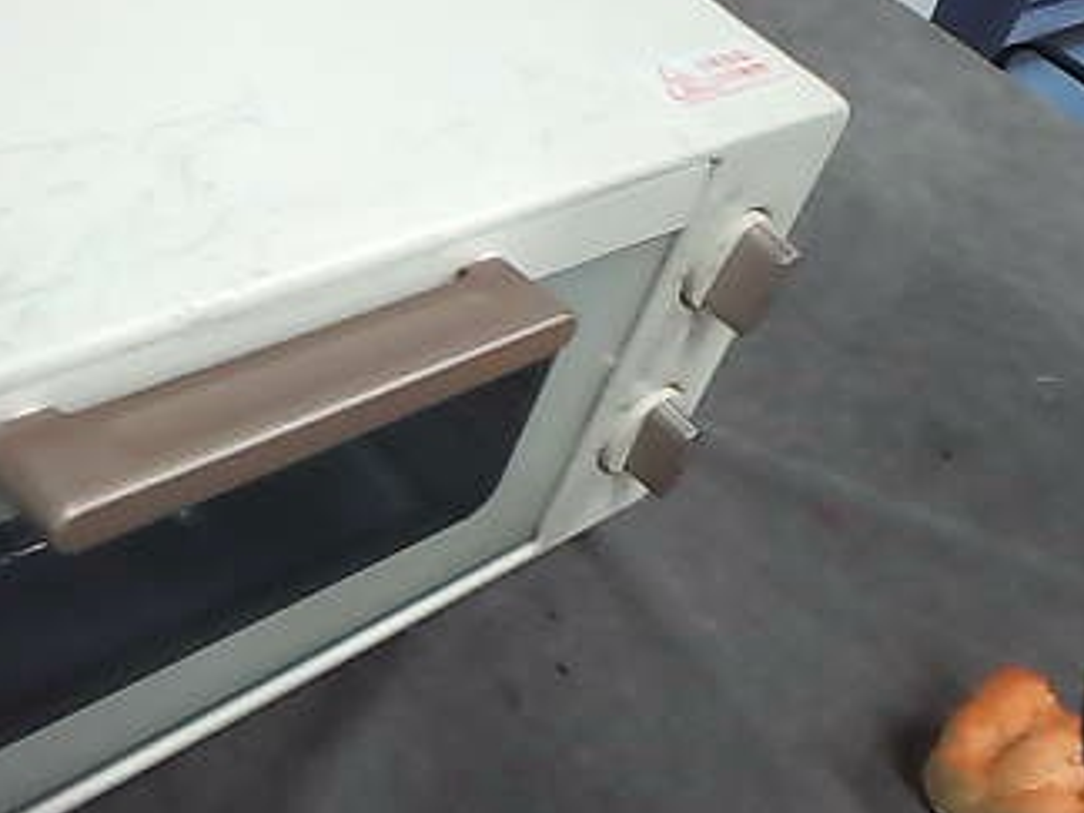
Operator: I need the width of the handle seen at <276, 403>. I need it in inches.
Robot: 1.0 inches
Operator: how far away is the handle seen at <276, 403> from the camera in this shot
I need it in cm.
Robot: 30.2 centimetres
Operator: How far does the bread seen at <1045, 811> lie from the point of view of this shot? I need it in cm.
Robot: 49.0 centimetres
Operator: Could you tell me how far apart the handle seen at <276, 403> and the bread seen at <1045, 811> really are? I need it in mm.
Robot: 319 millimetres
